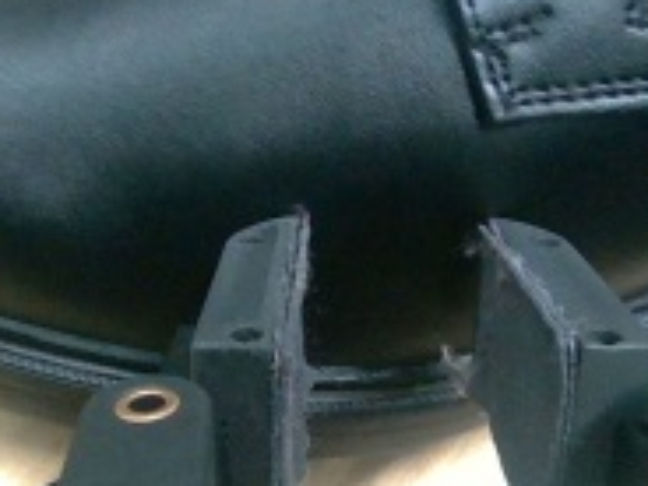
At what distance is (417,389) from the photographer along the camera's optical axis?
11.2 centimetres

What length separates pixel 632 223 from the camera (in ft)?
0.405

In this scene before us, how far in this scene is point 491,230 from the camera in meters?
0.102

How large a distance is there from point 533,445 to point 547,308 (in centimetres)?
1.5

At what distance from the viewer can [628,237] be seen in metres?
0.124

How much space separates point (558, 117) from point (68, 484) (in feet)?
0.281

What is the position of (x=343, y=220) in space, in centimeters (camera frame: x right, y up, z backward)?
(0.3, 0.3, -10.9)

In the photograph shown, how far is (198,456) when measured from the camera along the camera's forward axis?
0.208 ft

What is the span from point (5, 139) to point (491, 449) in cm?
9.9

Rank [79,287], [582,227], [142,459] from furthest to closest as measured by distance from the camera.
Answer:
[582,227]
[79,287]
[142,459]

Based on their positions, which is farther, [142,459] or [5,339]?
[5,339]

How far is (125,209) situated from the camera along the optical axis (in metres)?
0.110

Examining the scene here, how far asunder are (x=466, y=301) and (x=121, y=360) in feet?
0.162

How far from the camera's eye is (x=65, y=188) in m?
0.111

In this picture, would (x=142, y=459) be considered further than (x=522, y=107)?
No

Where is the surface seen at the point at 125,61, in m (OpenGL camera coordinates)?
(-0.029, 0.027, -0.113)

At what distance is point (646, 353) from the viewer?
7.3 cm

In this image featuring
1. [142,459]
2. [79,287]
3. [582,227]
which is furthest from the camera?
[582,227]

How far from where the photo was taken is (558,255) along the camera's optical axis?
92 mm

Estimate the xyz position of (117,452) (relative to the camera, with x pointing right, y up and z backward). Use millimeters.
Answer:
(-17, -18, -63)

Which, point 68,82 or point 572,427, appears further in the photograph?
point 68,82

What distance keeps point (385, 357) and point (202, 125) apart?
4.4cm

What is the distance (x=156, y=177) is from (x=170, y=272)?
0.019 metres
